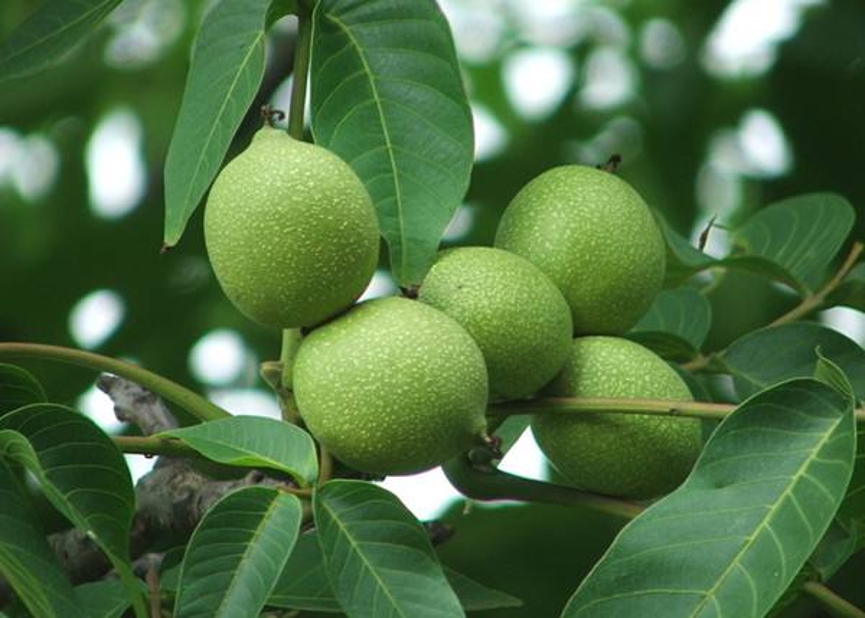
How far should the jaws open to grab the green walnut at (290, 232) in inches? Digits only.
1.7

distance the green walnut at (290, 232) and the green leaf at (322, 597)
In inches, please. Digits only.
3.7

